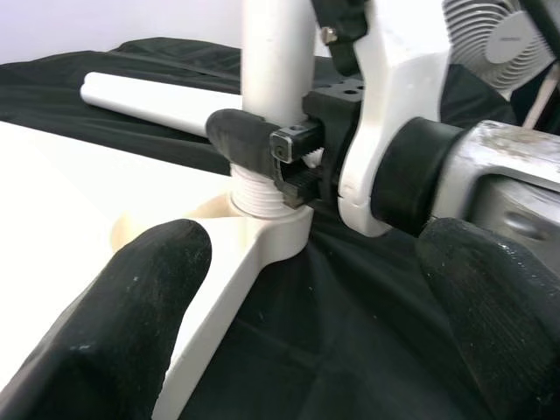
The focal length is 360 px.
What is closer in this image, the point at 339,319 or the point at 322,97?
the point at 322,97

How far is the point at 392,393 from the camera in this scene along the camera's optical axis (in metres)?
0.177

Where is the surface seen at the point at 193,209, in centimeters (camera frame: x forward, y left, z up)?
(25.2, 6.6, 0.0)

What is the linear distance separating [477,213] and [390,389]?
0.111 metres

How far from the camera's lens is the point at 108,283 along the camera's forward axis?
6.7 cm

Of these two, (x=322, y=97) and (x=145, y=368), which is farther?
(x=322, y=97)

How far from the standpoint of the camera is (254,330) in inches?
8.20

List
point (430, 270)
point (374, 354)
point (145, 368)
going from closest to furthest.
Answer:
point (145, 368), point (430, 270), point (374, 354)

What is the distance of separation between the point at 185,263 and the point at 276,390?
0.417ft

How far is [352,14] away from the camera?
10.9cm

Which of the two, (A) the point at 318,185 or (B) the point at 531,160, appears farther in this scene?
(A) the point at 318,185

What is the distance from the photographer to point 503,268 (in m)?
0.070

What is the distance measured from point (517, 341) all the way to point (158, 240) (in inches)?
2.98

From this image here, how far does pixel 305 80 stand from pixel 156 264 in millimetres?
122

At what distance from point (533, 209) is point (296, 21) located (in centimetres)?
11.6

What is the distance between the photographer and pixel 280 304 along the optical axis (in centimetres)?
22.3

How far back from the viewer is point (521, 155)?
0.357 ft

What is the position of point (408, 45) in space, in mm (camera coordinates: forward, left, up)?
(111, -39, 52)

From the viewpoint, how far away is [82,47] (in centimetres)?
53.4

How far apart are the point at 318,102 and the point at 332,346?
0.438 ft

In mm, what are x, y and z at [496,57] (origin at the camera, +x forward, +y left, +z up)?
(529, -320, 231)

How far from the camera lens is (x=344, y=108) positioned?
0.434 feet

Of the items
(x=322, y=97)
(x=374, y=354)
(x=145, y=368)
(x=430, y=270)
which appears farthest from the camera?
(x=374, y=354)
